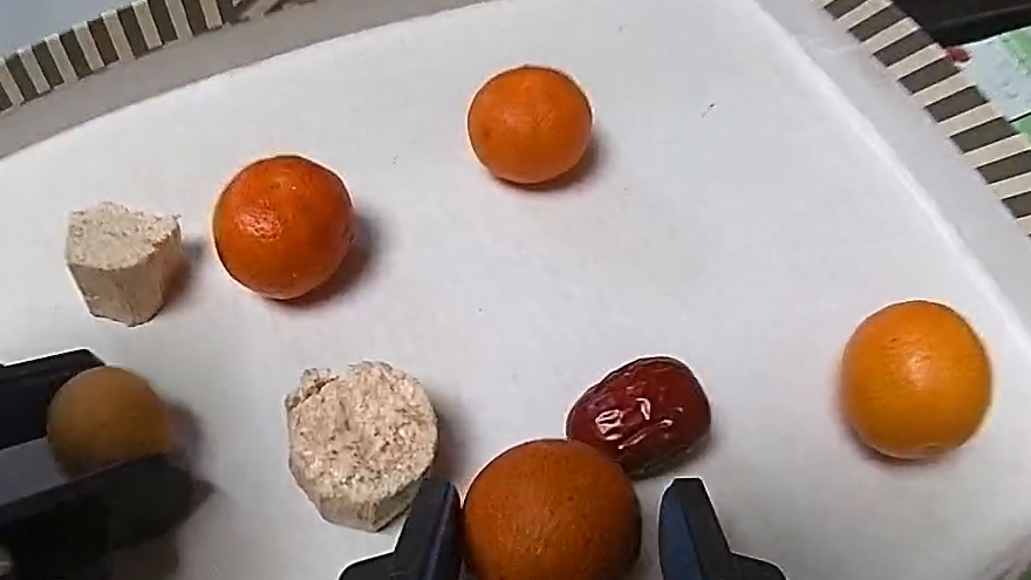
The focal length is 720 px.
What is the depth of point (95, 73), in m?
0.183
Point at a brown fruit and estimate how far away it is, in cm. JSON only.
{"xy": [552, 514], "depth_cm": 10.8}
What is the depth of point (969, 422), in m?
0.126
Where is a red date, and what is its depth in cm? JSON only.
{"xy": [643, 415], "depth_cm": 13.3}
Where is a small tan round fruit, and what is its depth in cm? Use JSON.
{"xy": [109, 415], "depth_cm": 12.0}
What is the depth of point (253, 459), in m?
0.142
